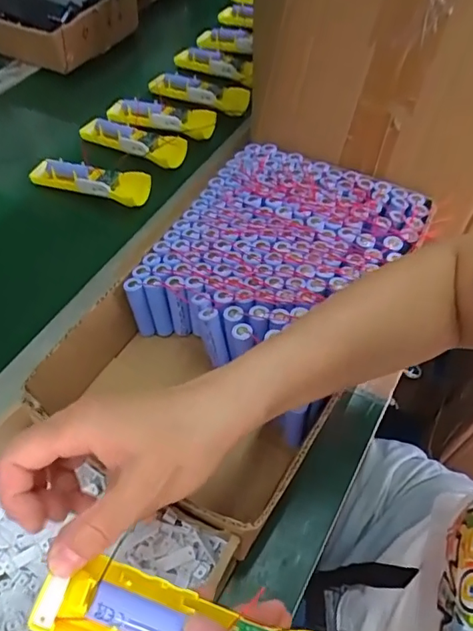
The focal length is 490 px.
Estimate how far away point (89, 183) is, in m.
0.62
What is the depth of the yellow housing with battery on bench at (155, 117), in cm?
69.5
